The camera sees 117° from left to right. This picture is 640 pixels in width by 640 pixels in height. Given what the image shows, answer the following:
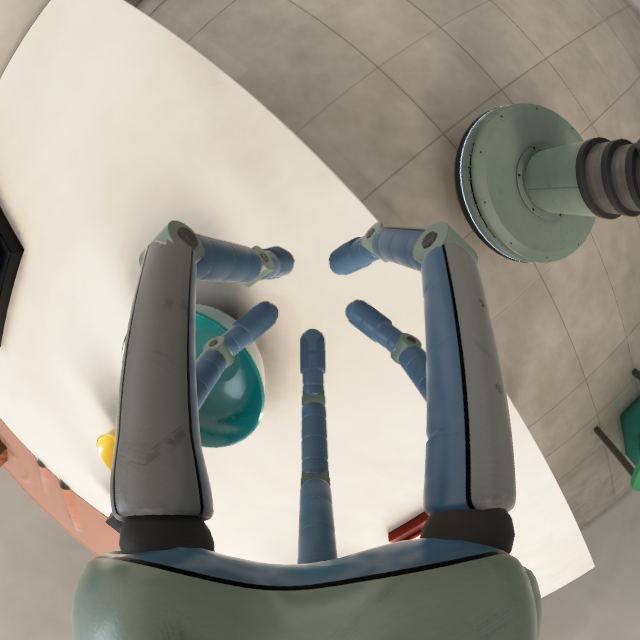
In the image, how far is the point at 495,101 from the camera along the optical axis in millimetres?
742

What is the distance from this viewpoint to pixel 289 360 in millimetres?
279

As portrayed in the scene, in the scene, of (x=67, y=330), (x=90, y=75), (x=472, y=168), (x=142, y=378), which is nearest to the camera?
(x=142, y=378)

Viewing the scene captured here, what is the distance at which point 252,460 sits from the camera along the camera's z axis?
0.327 metres

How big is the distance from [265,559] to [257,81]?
1.244m

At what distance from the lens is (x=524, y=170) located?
1.884 ft

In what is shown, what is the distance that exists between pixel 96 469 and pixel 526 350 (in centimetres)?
133.5

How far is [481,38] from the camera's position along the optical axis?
658 mm

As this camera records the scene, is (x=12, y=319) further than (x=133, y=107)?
Yes

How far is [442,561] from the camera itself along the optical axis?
0.080ft

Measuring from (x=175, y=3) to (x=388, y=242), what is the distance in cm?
145.1

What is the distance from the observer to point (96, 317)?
285 millimetres

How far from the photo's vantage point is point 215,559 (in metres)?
0.029

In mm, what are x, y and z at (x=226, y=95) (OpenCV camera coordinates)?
(-77, -186, 205)

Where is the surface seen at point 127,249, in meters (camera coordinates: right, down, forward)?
(-0.185, -0.068, 0.256)

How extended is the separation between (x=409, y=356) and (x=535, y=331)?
1147 millimetres

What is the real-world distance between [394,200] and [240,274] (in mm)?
906

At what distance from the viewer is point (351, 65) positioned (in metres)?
0.757

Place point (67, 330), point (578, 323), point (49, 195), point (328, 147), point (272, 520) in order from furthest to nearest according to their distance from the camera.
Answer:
point (578, 323) > point (328, 147) > point (272, 520) > point (67, 330) > point (49, 195)

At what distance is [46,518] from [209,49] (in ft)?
10.103

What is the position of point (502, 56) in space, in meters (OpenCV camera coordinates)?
(0.630, -0.909, 0.672)

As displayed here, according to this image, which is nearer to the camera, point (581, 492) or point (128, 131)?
point (128, 131)

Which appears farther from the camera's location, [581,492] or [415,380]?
[581,492]
